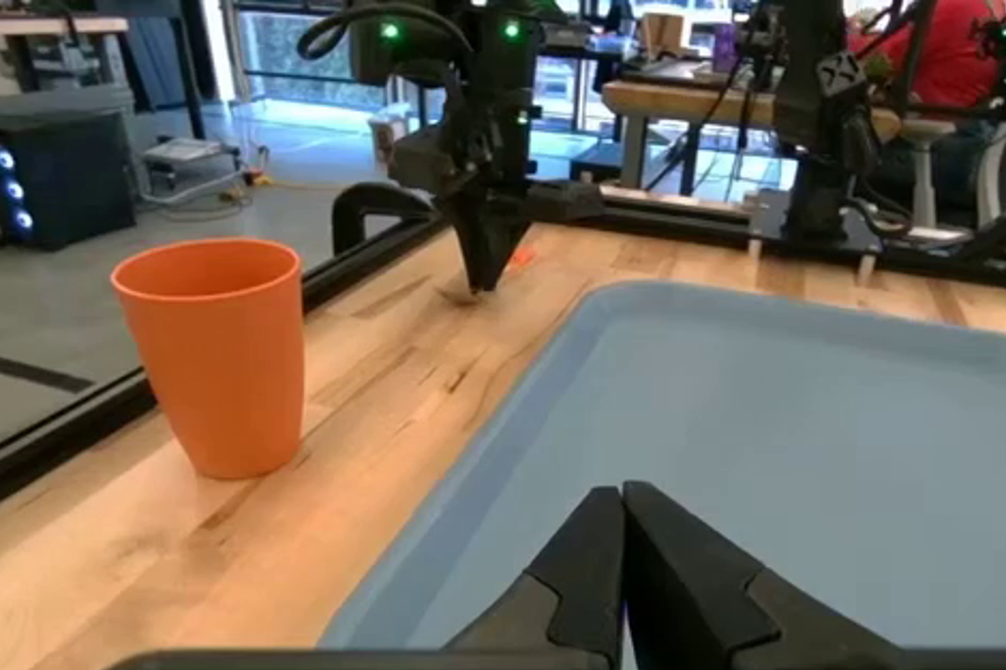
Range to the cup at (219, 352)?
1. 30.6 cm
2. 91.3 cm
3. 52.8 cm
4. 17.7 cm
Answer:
1
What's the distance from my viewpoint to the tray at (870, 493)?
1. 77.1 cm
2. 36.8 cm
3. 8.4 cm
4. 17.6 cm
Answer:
2
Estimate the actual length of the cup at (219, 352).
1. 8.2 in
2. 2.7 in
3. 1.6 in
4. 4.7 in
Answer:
4
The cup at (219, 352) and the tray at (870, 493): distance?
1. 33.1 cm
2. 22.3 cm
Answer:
1
